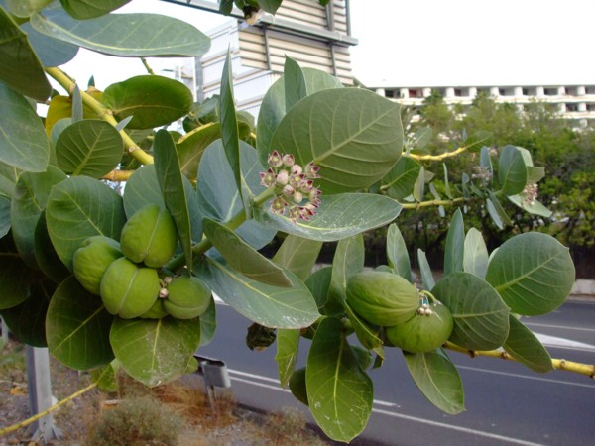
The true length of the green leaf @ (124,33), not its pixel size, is eighteen centimetres.
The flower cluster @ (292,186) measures eight centimetres across.
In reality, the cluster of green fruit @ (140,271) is fourteen centimetres wide.
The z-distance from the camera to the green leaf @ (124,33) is ninety-one centimetres.
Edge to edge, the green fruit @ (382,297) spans six centimetres.
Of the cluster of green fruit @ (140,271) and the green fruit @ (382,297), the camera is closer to the cluster of green fruit.
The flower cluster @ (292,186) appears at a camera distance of eighty-nine centimetres.
